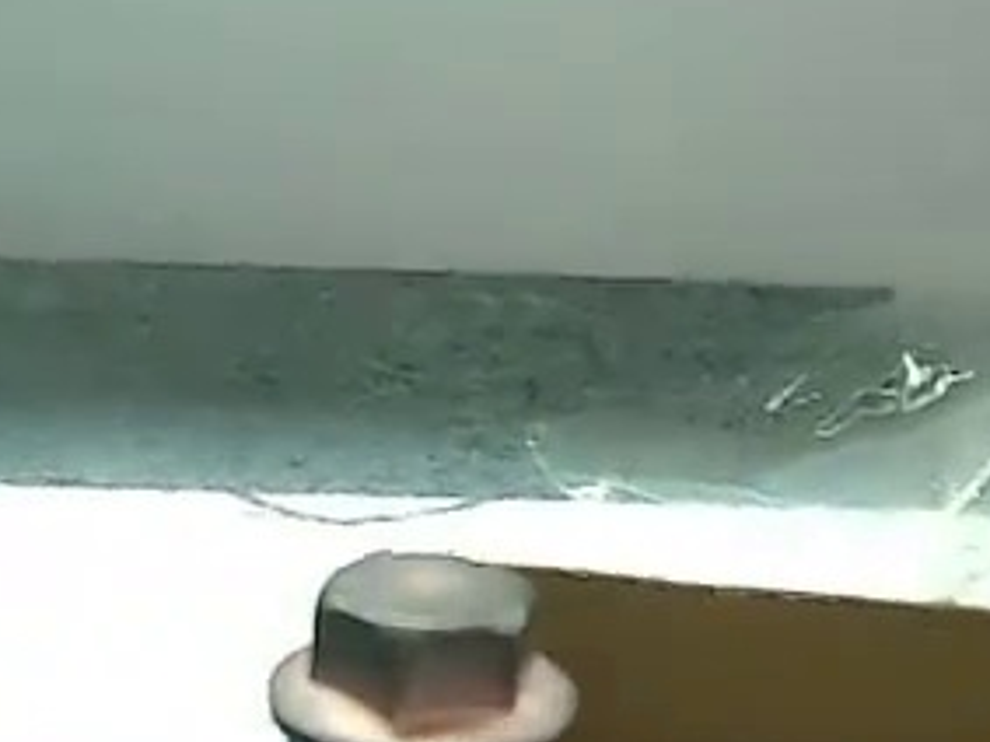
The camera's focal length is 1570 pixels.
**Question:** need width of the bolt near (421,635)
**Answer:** 14 mm.

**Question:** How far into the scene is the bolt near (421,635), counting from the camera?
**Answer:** 100 mm.

